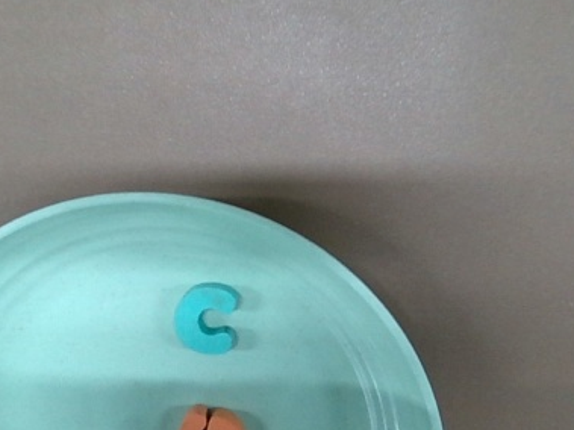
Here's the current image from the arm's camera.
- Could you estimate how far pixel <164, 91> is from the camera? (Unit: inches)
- 7.9in
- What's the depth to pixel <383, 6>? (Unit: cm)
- 19.8cm
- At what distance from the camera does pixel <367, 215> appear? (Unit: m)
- 0.208m
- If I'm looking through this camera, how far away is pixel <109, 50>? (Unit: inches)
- 7.8in
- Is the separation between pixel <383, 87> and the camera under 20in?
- Yep
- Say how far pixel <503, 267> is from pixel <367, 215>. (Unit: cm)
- 5.1cm
